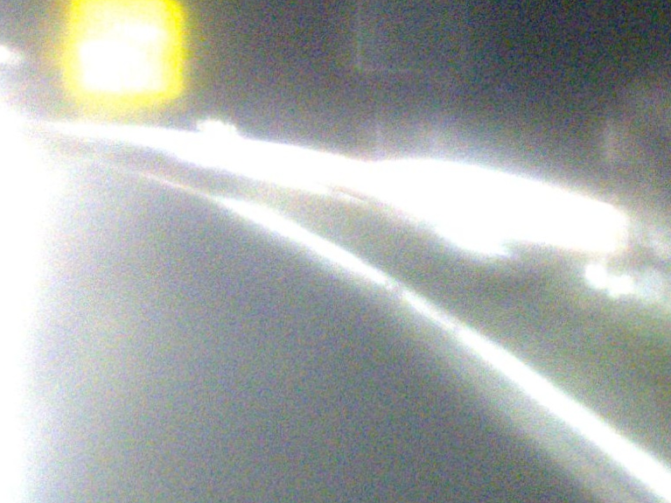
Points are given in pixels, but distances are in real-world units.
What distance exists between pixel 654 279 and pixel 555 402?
11.7ft

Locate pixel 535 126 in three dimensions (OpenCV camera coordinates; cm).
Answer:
(262, -162, 3920)

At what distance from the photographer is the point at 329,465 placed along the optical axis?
12.6m

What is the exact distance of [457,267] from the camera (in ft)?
81.5

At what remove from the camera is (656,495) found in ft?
38.2

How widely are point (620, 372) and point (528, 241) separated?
12615mm

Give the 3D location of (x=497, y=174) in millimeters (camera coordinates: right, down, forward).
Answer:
(2064, -984, 38389)

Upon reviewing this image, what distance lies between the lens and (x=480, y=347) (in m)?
18.4

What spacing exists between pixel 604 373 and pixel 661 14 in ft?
52.6

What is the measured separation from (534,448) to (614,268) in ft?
30.0

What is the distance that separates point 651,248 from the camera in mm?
18879

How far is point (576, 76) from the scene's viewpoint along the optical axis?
37.8 meters

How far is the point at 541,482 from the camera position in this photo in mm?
12543

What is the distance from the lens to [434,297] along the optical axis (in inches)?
887

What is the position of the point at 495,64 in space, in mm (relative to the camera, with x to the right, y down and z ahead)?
(1883, -2187, 35214)

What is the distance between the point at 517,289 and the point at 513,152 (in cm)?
1560

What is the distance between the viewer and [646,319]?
17.6 metres
